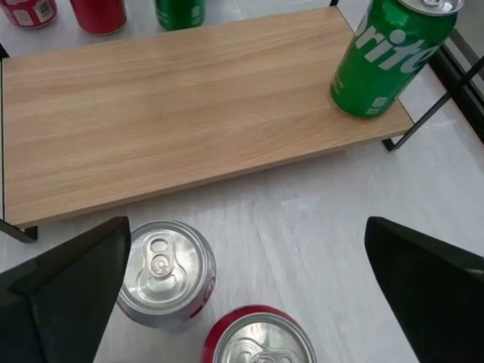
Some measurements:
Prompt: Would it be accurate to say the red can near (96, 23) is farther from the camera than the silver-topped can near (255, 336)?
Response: yes

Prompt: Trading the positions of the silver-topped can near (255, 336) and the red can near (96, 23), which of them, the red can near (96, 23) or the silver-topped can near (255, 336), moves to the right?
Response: the red can

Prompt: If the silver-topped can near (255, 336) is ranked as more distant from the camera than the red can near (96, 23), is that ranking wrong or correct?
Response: wrong

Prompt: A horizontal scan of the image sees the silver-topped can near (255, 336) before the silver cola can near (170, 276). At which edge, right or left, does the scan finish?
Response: left

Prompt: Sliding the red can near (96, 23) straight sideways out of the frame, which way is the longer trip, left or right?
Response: right

